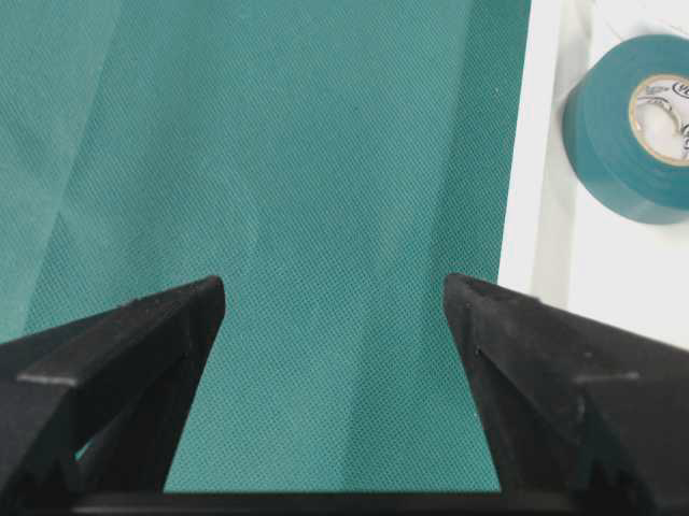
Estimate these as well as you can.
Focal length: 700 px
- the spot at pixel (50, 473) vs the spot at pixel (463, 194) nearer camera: The spot at pixel (50, 473)
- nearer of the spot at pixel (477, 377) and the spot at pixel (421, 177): The spot at pixel (477, 377)
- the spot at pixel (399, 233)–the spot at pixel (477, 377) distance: 12.2 centimeters
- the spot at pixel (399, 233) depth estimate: 25.2 centimeters
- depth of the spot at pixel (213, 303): 14.9 centimeters
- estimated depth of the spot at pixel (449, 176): 25.9 centimeters
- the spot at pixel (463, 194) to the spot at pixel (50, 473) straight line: 20.0 centimeters
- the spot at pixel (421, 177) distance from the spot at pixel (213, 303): 12.9 centimeters
